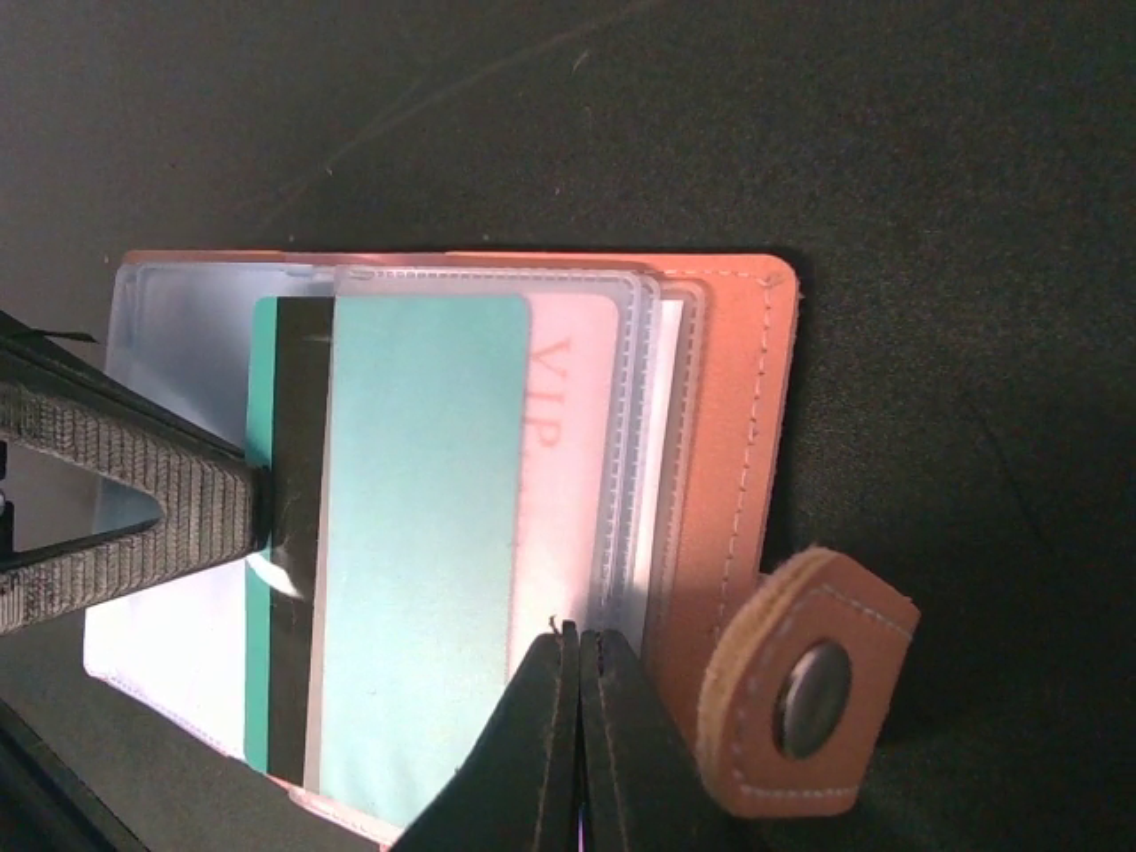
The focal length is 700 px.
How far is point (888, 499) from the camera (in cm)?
8.3
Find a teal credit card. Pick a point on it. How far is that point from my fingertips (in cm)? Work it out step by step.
Where the fingertips would meet: at (580, 670), depth ≈ 9.6 cm
Teal credit card: at (393, 451), depth ≈ 11.0 cm
Ahead = object depth - fingertip depth = 11.0 - 9.6 = 1.4 cm
Right of the fingertips ≈ -2.9 cm
Down from the fingertips ≈ -3.0 cm
Distance = sqrt(ahead^2 + right^2 + down^2) = sqrt(1.4^2 + (-2.9)^2 + (-3.0)^2) = 4.4 cm
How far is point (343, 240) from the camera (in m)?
0.136
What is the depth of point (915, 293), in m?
0.083
